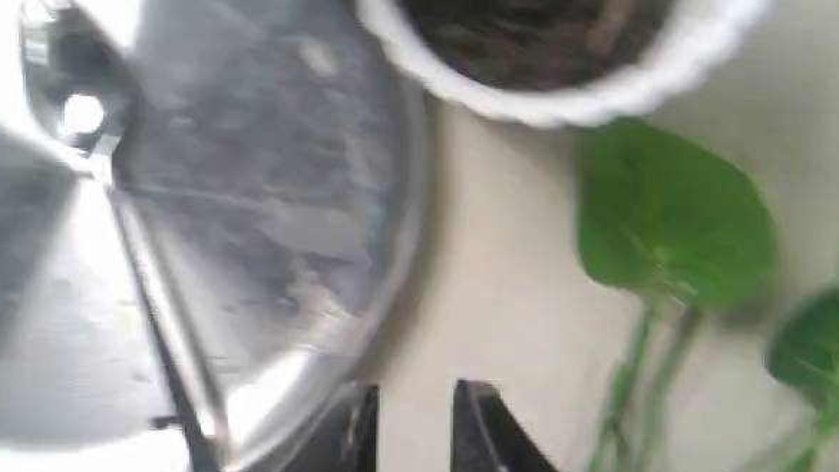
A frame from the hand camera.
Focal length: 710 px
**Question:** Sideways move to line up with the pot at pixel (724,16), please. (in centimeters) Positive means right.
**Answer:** 8.9

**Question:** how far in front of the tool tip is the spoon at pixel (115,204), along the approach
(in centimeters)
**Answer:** 16.6

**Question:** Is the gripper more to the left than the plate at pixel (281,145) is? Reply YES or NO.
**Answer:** NO

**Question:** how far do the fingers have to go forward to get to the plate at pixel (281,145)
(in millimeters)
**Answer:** 175

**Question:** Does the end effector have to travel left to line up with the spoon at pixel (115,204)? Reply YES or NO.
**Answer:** YES

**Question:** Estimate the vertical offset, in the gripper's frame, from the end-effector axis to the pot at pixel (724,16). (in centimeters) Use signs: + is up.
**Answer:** 6.1

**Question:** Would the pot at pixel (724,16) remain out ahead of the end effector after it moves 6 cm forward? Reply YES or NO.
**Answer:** YES

